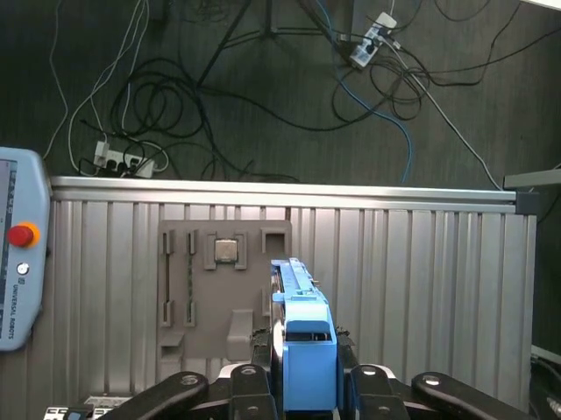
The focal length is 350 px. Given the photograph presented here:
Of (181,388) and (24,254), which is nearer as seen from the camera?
(181,388)

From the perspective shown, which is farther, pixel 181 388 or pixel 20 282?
pixel 20 282

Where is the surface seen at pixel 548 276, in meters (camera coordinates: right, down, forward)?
(1.101, 0.254, 1.409)

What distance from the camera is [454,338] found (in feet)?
1.86

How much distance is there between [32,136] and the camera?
53.02 inches

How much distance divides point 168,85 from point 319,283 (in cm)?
112.6

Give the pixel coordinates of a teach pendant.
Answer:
(19,254)

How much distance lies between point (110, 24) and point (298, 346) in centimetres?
160.0

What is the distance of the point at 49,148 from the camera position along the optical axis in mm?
1348

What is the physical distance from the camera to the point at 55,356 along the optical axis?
1.758 feet

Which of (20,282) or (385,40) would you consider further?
(385,40)

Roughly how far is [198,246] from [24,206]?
25.4cm

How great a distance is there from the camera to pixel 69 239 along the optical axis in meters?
0.54

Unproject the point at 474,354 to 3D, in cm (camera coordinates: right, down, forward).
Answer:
(32.2, 23.3, 56.9)

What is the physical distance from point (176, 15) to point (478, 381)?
4.940 ft

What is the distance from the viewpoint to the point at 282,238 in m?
0.54

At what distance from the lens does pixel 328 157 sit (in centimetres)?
138.1

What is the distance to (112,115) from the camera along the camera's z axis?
135.2cm
